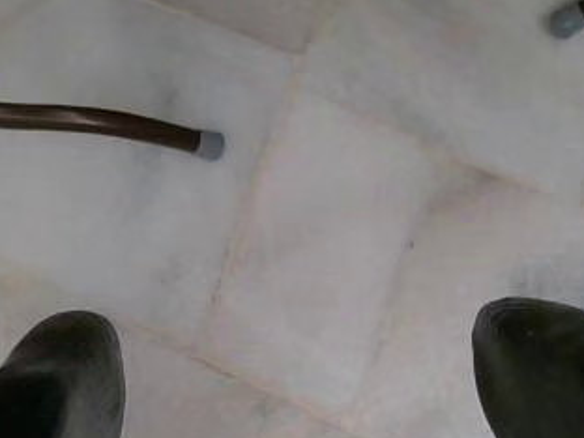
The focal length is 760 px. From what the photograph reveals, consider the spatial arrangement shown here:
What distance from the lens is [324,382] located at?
0.646m

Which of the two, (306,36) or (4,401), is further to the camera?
(306,36)

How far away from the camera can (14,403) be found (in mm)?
68

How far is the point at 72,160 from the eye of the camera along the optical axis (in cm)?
70.7

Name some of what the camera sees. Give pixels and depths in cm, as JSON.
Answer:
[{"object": "tiled floor", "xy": [408, 173], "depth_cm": 69.0}]

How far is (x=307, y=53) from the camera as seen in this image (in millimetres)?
723

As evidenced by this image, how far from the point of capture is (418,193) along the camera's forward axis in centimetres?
68.6

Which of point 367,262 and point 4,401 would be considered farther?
point 367,262

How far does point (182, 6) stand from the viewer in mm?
743

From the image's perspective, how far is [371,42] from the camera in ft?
2.372

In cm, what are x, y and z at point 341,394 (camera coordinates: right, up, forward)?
(4.2, -15.1, 64.3)

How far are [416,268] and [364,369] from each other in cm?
10.0

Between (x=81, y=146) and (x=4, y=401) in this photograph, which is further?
(x=81, y=146)

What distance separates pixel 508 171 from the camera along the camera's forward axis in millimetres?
688

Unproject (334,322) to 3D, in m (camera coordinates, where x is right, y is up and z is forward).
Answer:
(0.035, -0.091, 0.659)

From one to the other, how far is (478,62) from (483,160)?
9.2 cm

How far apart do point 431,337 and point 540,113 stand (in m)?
0.225

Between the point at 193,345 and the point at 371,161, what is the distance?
23.0cm
